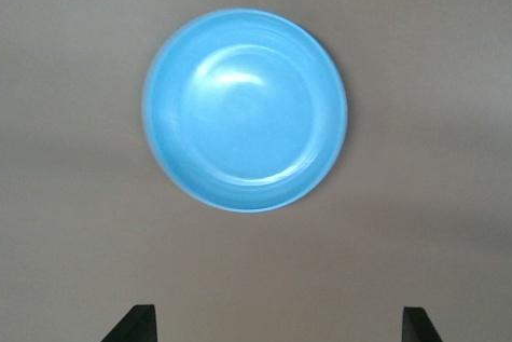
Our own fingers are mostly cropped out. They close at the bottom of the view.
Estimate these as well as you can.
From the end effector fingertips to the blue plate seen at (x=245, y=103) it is 300 millimetres.
